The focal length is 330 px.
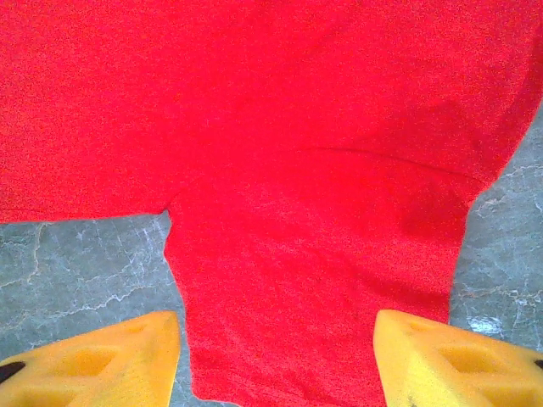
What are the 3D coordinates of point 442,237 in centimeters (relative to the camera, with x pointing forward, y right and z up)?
(17.8, 9.1, -2.0)

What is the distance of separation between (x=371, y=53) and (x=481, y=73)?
57 millimetres

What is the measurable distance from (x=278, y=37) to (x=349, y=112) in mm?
63

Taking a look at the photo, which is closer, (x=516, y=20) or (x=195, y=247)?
(x=516, y=20)

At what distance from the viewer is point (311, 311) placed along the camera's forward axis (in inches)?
8.24

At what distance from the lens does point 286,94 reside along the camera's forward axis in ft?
0.663

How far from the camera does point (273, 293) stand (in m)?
0.217

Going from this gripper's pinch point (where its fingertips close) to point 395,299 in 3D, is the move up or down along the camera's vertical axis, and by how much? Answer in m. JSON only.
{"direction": "down", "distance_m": 0.022}

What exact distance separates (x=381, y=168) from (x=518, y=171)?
0.067 metres

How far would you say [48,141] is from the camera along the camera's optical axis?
26.6cm

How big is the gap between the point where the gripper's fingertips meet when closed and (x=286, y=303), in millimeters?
126

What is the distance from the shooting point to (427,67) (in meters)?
0.176

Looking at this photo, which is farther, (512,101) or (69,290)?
(69,290)

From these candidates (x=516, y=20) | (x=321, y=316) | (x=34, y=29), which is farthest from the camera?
(x=34, y=29)

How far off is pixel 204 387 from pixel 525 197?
0.237 metres

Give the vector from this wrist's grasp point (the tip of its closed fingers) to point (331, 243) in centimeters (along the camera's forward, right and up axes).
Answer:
(10.8, 3.4, 0.9)

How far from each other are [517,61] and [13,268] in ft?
1.349

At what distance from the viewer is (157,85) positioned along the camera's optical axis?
0.759 feet

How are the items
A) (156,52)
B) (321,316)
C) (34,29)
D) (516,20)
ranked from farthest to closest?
(34,29) → (156,52) → (321,316) → (516,20)

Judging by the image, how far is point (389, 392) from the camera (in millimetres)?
84

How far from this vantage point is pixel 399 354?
7.6cm

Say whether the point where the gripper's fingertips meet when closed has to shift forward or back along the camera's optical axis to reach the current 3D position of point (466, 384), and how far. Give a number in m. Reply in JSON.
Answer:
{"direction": "back", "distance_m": 0.037}

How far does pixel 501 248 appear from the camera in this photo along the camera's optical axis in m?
0.173

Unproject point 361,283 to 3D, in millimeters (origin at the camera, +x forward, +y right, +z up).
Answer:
(198, 51, -49)

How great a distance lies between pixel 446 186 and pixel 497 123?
0.040m

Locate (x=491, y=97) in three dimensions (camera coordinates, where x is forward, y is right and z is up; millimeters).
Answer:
(167, 110, 52)

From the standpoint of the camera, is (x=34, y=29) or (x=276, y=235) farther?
(x=34, y=29)
